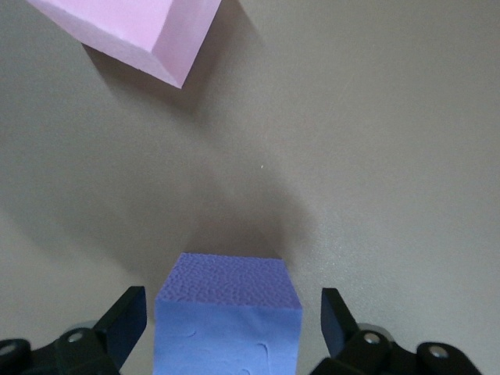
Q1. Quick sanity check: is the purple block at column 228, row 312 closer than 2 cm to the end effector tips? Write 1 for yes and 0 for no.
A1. 0

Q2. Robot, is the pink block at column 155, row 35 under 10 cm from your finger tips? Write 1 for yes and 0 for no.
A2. 0

